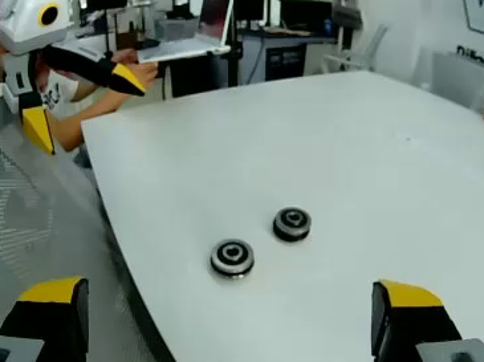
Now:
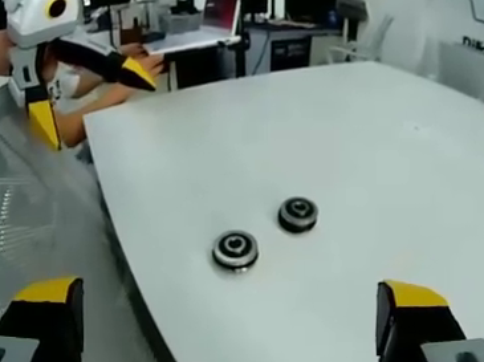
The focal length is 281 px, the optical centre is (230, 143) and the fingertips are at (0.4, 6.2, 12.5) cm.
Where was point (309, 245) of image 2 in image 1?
[303, 254]
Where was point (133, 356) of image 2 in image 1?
[133, 358]
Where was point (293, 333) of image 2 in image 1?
[289, 338]
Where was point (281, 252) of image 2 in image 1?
[276, 260]
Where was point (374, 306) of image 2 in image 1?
[369, 307]
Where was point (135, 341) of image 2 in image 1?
[135, 344]
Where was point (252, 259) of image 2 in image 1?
[248, 266]
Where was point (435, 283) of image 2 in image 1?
[429, 284]
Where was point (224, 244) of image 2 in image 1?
[222, 252]
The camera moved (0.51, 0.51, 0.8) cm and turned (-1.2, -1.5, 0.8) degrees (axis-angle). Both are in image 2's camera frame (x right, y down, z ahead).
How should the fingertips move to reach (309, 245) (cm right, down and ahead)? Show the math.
Same point in image 1: (303, 254)
Lens distortion: too large to triangulate
Depth by eye: about 26.9 cm
Right of the camera: about 8.2 cm
Down from the camera: about 10.6 cm
Offset = (right, down, depth) - fingertips = (8.2, 10.6, 26.9) - (0.4, 6.2, 12.5) = (7.8, 4.4, 14.4) cm
Between the fingers? no
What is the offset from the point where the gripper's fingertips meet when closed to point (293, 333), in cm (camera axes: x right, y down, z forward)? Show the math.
Same point in image 1: (289, 338)
Lens distortion: too large to triangulate
Depth by eye: about 18.5 cm
Right of the camera: about 5.1 cm
Down from the camera: about 15.3 cm
Offset = (right, down, depth) - fingertips = (5.1, 15.3, 18.5) - (0.4, 6.2, 12.5) = (4.7, 9.1, 6.0) cm
Between the fingers? no
